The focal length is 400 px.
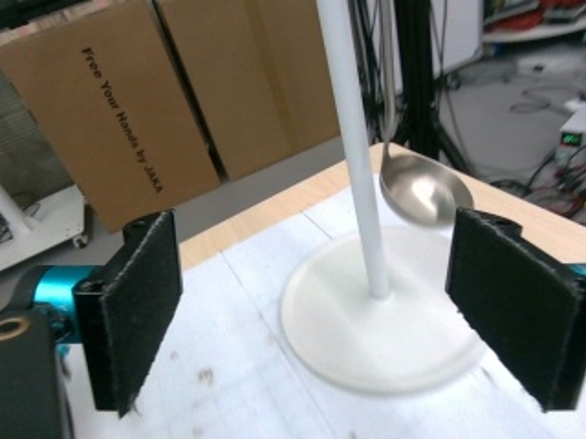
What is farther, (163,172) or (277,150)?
(277,150)

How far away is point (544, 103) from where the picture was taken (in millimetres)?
1945

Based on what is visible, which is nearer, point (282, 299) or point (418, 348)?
point (418, 348)

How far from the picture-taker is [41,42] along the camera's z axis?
60.22 inches

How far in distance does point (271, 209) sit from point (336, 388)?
33.2 centimetres

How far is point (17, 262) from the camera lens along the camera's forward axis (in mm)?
1876

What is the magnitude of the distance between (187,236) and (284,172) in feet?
2.022

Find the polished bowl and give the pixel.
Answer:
(423, 187)

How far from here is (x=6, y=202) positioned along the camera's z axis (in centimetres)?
201.6

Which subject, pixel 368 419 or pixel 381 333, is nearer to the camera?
pixel 368 419

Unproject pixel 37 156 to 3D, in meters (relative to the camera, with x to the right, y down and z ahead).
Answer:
(-1.527, -0.378, 2.288)

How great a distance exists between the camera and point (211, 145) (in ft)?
7.059

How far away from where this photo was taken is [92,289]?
0.210 feet

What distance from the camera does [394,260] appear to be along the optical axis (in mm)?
440

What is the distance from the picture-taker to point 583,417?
0.287 meters

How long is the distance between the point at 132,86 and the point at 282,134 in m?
0.791

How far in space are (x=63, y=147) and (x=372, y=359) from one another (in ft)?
6.037

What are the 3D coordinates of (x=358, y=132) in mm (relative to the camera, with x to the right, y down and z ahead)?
(48, -65, 301)
